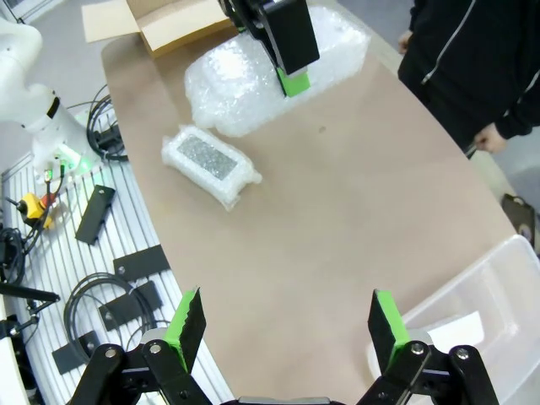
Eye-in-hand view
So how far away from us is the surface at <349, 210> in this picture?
The surface at <349, 210> sits 50 cm from the camera.

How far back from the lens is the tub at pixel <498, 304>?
The camera is separated from the tub at pixel <498, 304> by 39 cm.

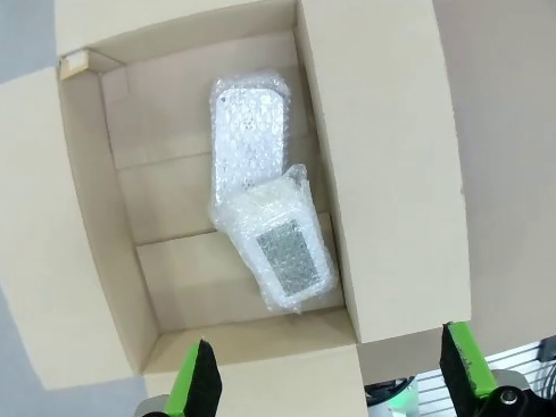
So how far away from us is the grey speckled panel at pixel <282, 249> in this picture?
The grey speckled panel at pixel <282, 249> sits 40 cm from the camera.

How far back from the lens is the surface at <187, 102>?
The camera is separated from the surface at <187, 102> by 47 cm.

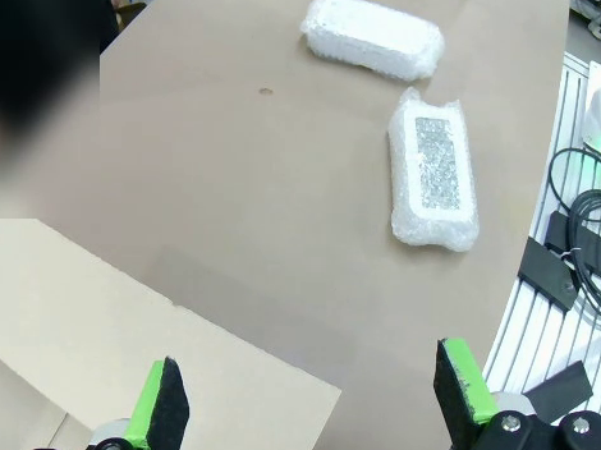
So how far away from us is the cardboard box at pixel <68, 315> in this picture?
The cardboard box at pixel <68, 315> sits 33 cm from the camera.

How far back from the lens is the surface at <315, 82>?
The camera is separated from the surface at <315, 82> by 56 cm.

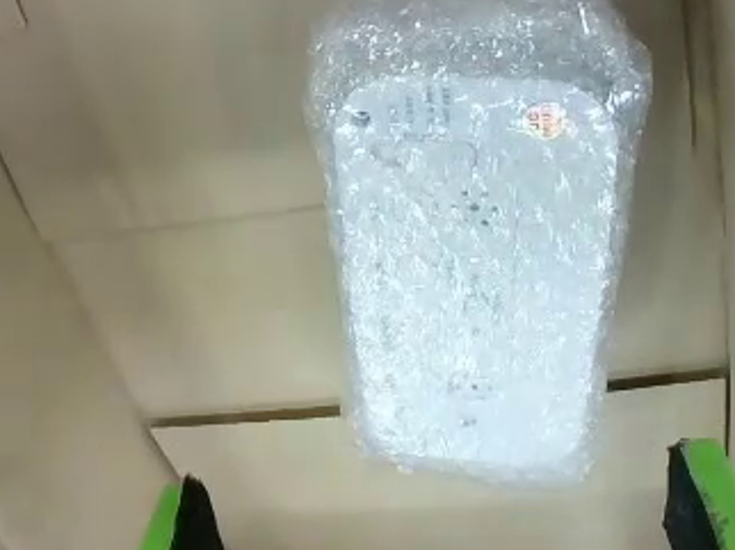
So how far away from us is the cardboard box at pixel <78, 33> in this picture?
The cardboard box at pixel <78, 33> sits 26 cm from the camera.

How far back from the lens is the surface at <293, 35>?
The camera is separated from the surface at <293, 35> by 25 cm.

